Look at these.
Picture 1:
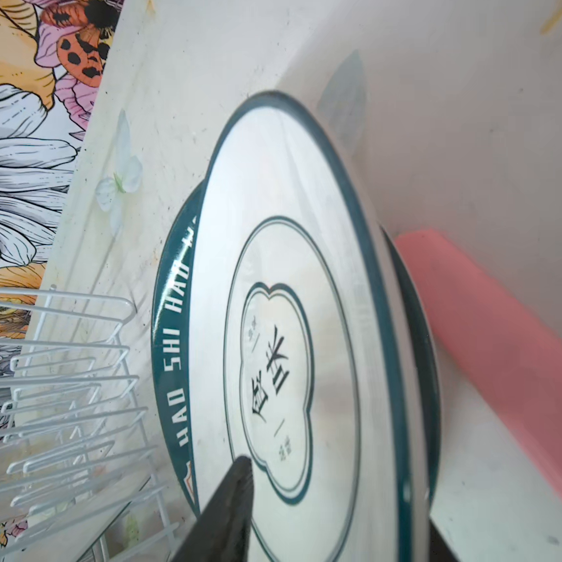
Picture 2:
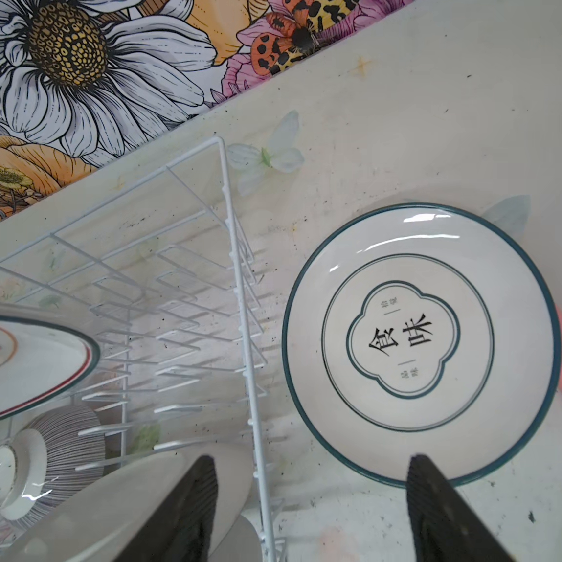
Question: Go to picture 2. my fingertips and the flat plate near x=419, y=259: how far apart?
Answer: 8.5 inches.

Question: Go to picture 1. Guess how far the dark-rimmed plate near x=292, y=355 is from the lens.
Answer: 5.6 inches.

